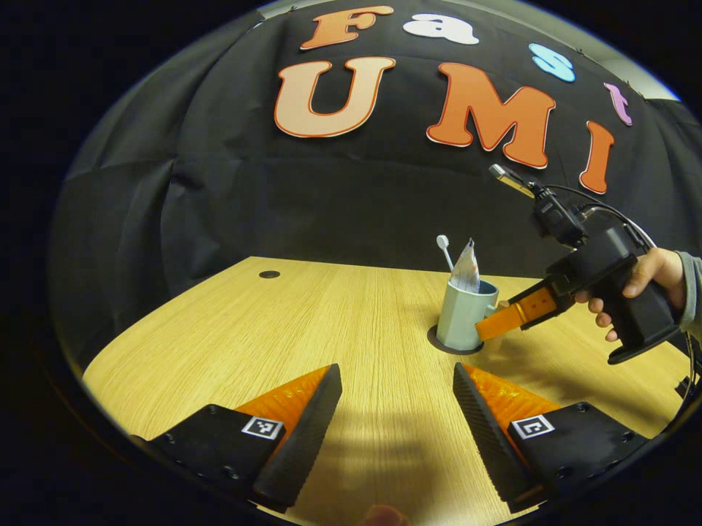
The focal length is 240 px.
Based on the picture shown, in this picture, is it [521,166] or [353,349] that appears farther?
[521,166]

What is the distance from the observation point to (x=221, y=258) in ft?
2.277

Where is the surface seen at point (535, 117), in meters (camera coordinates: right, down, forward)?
(0.476, -0.480, 0.373)

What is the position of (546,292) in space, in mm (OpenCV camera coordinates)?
(200, 34, 179)

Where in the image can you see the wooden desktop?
(293, 321)

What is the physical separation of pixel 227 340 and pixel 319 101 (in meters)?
0.606

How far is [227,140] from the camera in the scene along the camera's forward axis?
20.62 inches

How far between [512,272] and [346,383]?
650 mm

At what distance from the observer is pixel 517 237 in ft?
1.811

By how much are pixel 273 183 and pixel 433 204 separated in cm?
43.0

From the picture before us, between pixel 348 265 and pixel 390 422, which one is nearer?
pixel 390 422

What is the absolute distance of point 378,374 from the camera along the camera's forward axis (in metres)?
0.248

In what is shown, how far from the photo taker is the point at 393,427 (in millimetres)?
167

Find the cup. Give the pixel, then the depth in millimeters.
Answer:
(460, 315), 281 millimeters

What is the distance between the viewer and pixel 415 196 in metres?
0.555

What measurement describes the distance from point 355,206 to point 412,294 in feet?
0.945

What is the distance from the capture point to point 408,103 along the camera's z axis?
0.435 meters

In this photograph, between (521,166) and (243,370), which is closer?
(243,370)

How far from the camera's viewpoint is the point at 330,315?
396 mm
